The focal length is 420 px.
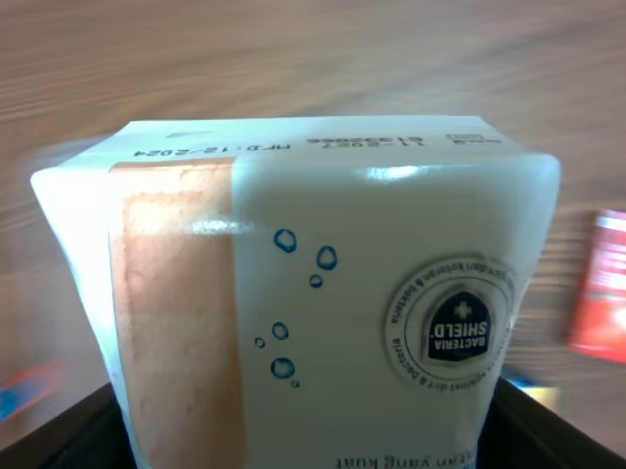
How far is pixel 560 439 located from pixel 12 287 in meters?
0.412

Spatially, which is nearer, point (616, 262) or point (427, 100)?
point (616, 262)

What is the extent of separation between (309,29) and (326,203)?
29.2 centimetres

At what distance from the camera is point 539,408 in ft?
0.233

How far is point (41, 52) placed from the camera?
0.340m

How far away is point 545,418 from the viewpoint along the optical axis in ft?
0.221

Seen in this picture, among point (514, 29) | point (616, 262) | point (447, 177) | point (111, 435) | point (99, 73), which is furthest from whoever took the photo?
point (99, 73)

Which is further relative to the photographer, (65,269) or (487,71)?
(65,269)

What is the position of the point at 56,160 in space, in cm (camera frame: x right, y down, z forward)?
(-21.1, -6.1, 34.1)

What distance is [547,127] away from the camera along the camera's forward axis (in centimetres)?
28.3

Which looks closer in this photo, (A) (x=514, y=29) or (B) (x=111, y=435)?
(B) (x=111, y=435)

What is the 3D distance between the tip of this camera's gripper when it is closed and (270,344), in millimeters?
41

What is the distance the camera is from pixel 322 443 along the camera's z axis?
6.4 centimetres

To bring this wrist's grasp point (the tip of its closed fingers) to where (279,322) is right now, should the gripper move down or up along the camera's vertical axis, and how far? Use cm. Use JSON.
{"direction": "up", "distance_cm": 2.3}

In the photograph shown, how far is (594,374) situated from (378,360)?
29.7 centimetres

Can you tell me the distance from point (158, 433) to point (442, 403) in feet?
0.142

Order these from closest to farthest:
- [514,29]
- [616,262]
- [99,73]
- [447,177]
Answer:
1. [447,177]
2. [616,262]
3. [514,29]
4. [99,73]

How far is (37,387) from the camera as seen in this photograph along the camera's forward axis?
352mm

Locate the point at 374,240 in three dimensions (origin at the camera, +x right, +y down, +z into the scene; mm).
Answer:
(8, 1, 53)

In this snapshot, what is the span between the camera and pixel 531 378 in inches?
11.38

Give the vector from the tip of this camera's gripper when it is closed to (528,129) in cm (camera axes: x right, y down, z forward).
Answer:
(14.7, -10.5, 18.9)

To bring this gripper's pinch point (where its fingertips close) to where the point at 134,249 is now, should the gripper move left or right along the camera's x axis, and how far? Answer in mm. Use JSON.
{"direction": "left", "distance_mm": 22}

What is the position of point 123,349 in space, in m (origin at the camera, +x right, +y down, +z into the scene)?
(-0.028, 0.017, 0.061)

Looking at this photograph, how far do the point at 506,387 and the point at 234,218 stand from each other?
6.0 centimetres

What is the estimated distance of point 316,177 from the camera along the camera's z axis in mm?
52

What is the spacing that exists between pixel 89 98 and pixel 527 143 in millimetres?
331

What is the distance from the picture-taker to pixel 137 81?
32.8 centimetres
